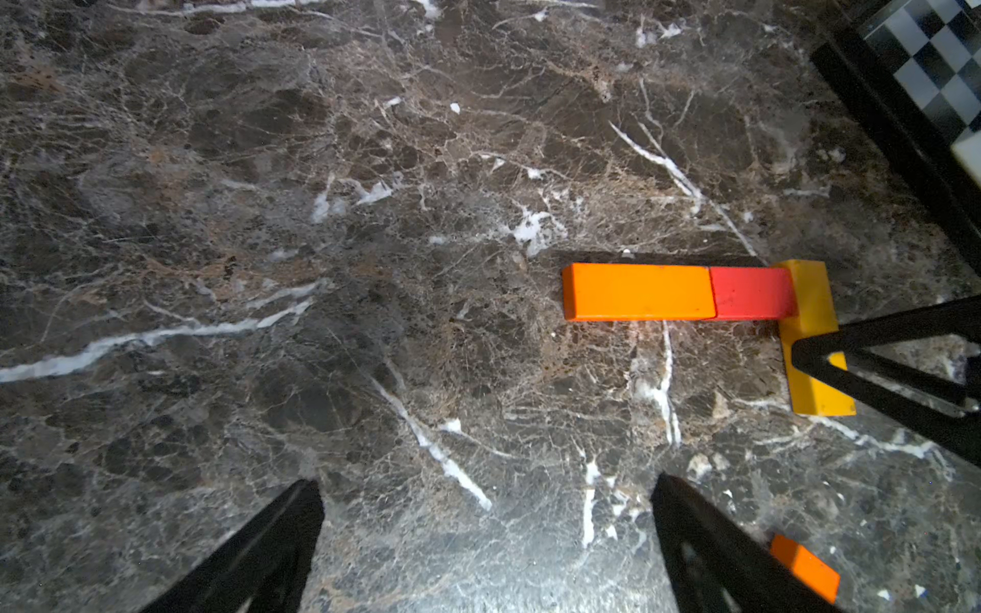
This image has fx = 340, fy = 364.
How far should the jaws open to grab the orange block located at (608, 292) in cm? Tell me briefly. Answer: Close to 3.0 cm.
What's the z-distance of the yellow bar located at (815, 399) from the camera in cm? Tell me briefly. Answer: Maybe 20.4 cm.
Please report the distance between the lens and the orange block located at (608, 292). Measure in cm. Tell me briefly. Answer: I'd say 19.1 cm.
